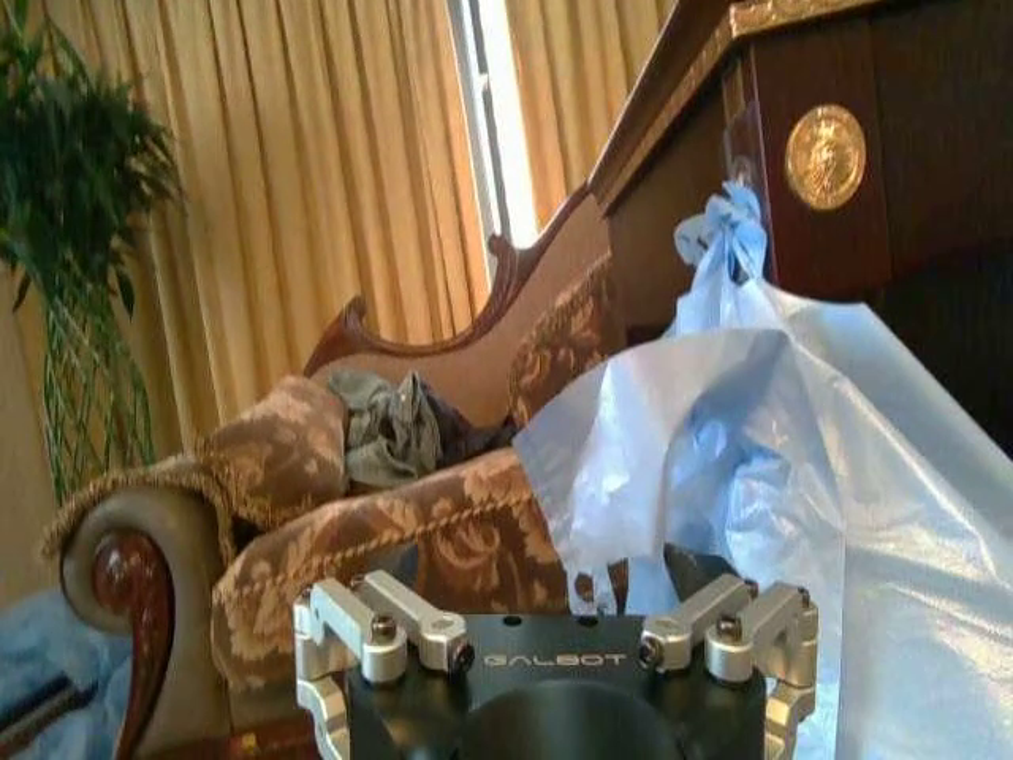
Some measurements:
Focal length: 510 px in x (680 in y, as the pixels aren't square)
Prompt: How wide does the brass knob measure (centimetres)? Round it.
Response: 4

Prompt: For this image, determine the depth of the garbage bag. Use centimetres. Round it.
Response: 25

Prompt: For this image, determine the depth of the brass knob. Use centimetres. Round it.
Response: 29

